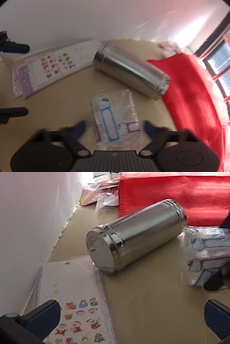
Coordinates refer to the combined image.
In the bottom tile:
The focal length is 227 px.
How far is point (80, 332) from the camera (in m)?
0.205
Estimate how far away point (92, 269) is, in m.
0.298
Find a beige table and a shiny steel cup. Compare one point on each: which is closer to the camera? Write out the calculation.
Beige table: pixel (164, 316), depth ≈ 22.2 cm
Shiny steel cup: pixel (137, 237), depth ≈ 28.7 cm
Depths: 22.2 < 28.7
Closer: beige table
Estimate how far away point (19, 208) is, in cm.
25.3
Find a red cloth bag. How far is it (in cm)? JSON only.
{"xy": [183, 189], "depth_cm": 48.3}
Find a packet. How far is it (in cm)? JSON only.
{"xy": [210, 253], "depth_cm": 22.0}
